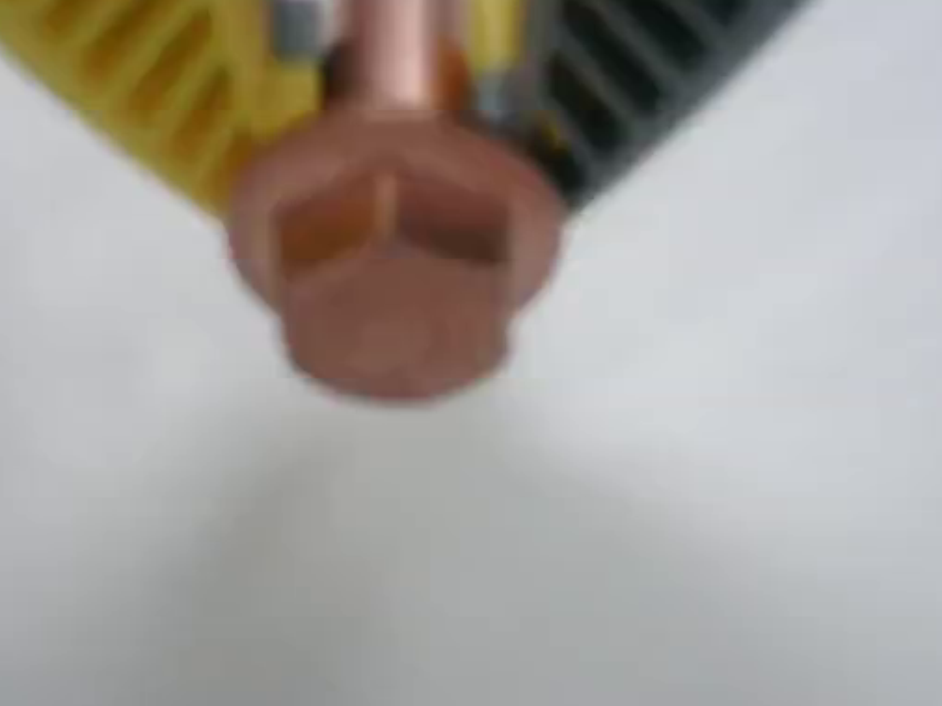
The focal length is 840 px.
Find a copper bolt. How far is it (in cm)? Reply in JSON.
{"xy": [391, 271], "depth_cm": 6.5}
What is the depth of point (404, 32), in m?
0.068
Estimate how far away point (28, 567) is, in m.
0.170
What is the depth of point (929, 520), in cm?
14.9
